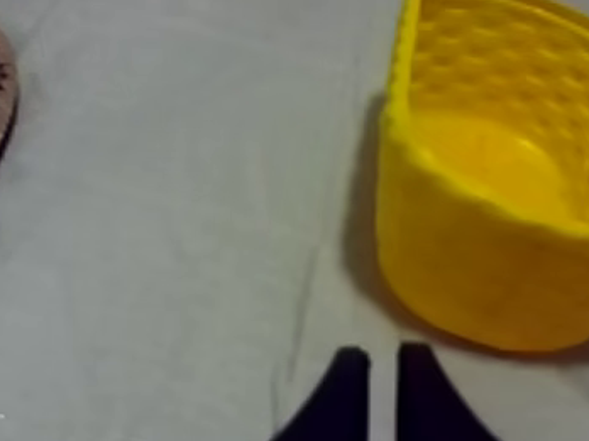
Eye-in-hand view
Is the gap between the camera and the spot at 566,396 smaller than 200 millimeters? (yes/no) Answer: No
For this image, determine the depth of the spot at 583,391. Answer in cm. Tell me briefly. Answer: The spot at 583,391 appears at a camera distance of 31 centimeters.
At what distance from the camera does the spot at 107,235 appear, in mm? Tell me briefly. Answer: The distance from the camera to the spot at 107,235 is 328 millimeters.
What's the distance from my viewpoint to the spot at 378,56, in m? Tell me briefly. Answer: The z-distance from the camera to the spot at 378,56 is 0.48 meters.
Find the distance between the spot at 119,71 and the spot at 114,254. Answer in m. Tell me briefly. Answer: A string stretched from the spot at 119,71 to the spot at 114,254 would measure 0.15 meters.
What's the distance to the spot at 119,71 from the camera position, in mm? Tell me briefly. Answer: In this image, the depth of the spot at 119,71 is roughly 416 millimeters.
